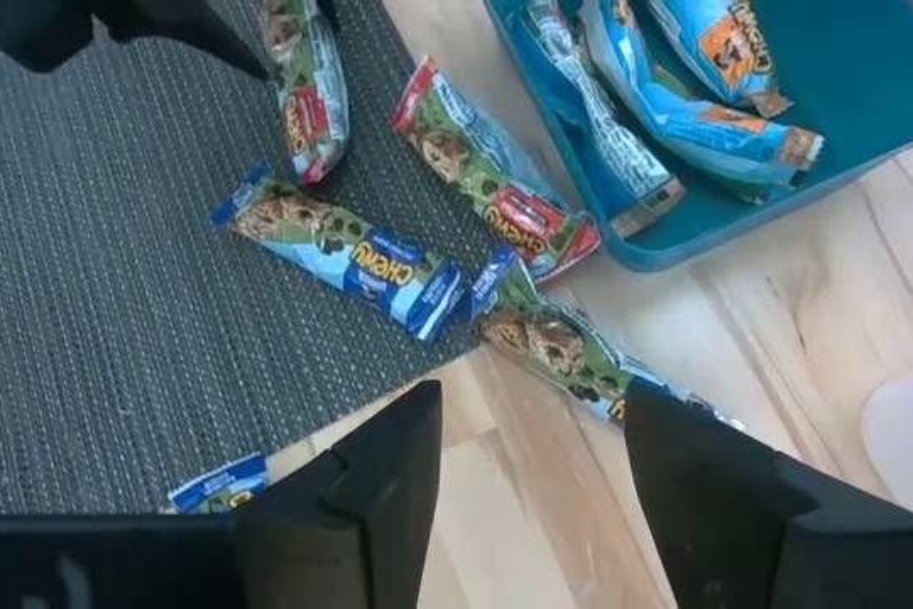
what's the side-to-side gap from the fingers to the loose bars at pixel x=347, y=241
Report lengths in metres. 0.077 m left
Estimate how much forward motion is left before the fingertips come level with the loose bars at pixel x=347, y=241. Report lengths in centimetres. 16.6 cm
